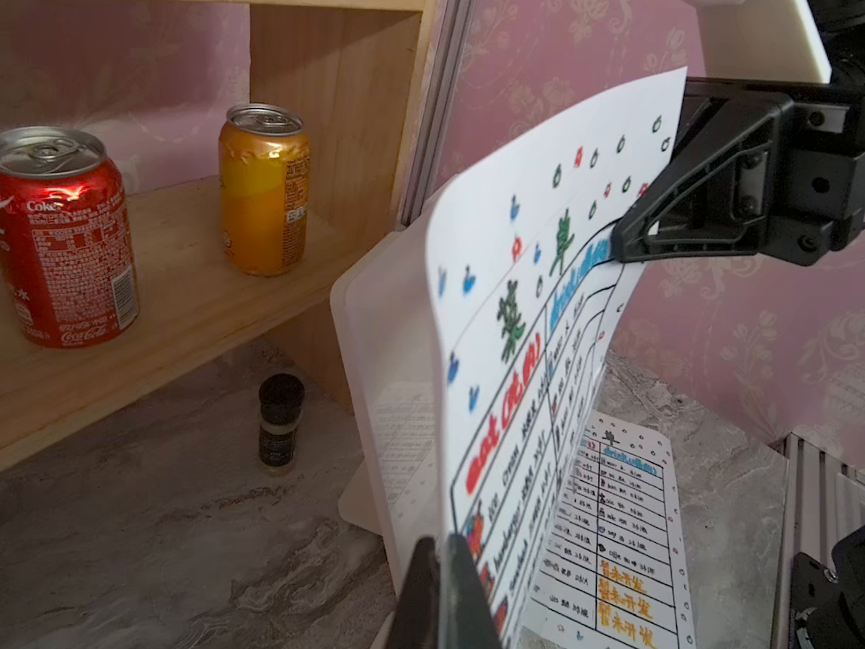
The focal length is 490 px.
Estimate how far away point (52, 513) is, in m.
0.427
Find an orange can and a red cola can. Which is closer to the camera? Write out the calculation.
Orange can: pixel (262, 138), depth: about 33.5 cm
Red cola can: pixel (51, 195), depth: about 24.5 cm
Comparison: 24.5 < 33.5
Answer: red cola can
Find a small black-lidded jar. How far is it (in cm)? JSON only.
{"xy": [282, 390], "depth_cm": 45.7}
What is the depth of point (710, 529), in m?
0.574
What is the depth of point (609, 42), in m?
0.704
